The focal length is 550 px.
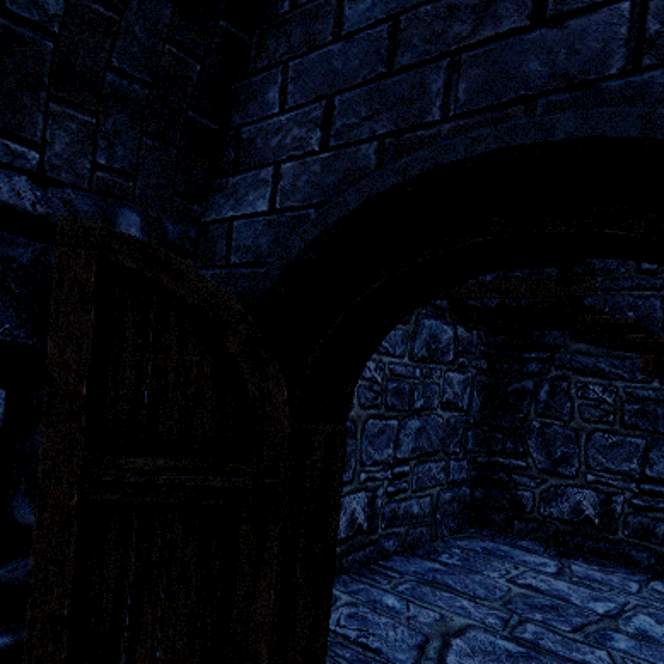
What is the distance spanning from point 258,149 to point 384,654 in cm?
397

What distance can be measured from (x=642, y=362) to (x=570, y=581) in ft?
9.28

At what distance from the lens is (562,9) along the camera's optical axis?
1.50 m

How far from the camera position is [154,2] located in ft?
6.63

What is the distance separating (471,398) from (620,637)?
380 centimetres

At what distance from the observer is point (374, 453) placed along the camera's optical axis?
6270 mm

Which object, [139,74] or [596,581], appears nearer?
[139,74]

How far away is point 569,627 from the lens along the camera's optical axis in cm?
506

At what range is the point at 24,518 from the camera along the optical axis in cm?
184

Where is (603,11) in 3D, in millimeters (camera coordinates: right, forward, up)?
(666, 1433, 774)

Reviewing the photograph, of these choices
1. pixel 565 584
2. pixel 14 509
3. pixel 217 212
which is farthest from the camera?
pixel 565 584

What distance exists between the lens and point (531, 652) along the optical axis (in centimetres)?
448

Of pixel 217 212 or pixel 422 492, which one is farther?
pixel 422 492

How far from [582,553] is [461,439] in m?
2.33

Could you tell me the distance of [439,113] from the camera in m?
1.70

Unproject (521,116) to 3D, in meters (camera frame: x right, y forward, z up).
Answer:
(0.47, 1.43, 0.52)

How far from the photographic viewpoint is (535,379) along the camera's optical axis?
8323mm

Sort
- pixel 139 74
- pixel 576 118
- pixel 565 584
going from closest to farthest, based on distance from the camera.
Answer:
1. pixel 576 118
2. pixel 139 74
3. pixel 565 584

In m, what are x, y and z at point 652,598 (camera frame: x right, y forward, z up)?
(3.71, 6.05, -3.10)

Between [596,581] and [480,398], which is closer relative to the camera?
[596,581]

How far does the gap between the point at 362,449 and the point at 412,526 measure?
1.68 meters

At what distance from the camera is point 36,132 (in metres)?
1.88

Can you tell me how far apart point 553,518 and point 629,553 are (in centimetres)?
105
